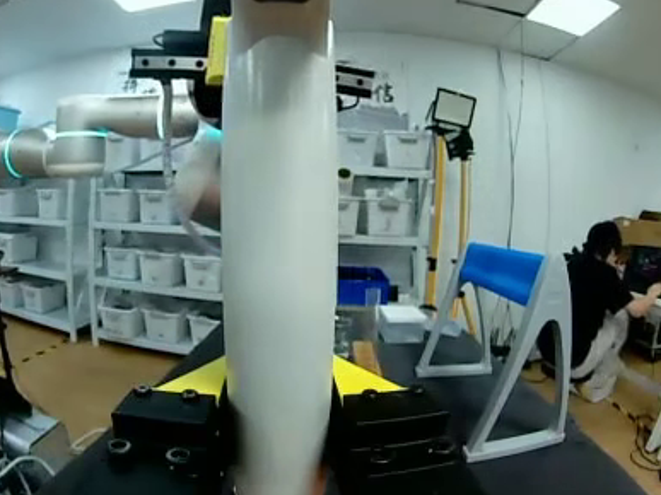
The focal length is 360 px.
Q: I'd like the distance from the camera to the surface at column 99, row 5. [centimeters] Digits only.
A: 186
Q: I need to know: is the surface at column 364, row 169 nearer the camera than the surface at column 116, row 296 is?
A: yes
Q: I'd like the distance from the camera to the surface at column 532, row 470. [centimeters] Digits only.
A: 34
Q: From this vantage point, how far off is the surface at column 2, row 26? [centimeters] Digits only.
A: 164
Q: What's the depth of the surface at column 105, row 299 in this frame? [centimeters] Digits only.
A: 248
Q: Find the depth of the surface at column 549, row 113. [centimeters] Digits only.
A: 264
